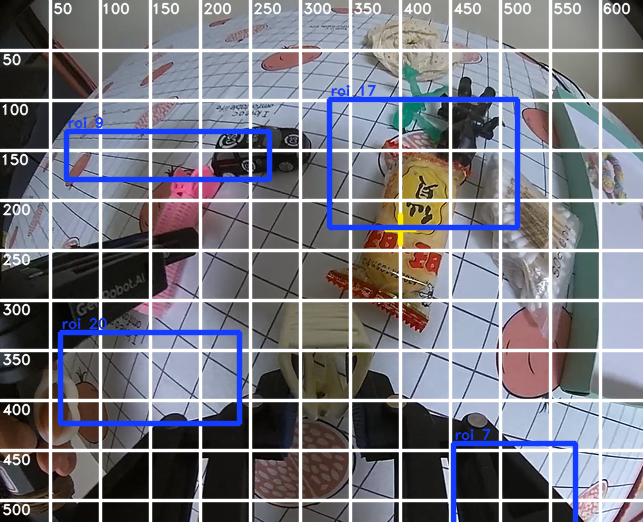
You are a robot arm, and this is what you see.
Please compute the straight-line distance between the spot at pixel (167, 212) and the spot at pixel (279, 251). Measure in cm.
8.1 cm
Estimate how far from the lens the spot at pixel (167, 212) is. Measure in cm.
15.6 cm
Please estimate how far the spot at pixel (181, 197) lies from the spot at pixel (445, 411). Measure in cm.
20.7 cm
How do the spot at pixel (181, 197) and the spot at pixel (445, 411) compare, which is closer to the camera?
the spot at pixel (445, 411)
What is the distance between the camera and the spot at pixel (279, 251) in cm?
16.3 cm
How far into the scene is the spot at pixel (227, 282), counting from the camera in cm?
16.1 cm
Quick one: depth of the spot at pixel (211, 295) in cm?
16.0 cm
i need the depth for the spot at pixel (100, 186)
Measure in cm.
23.4 cm
